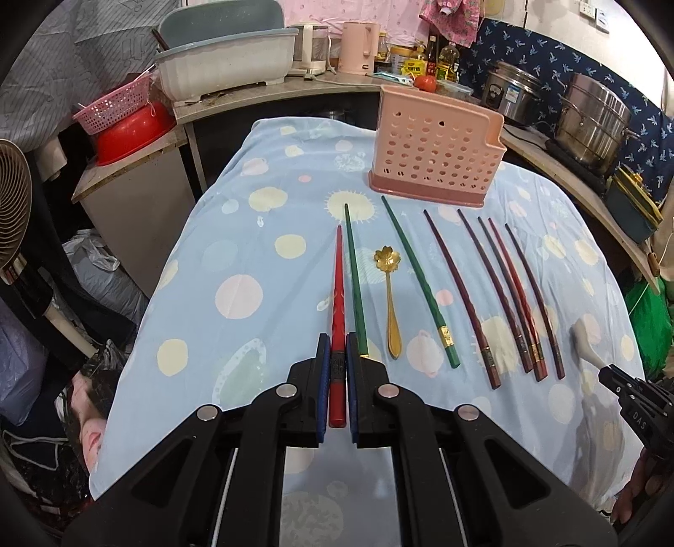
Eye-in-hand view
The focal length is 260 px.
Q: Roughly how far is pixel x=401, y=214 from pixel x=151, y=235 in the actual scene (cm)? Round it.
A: 71
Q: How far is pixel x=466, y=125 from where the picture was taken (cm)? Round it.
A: 25
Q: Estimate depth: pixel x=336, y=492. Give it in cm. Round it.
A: 13
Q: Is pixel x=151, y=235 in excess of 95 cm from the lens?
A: No.
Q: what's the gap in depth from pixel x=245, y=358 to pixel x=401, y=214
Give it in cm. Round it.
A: 13
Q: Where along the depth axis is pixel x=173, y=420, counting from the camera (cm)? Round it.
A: 15
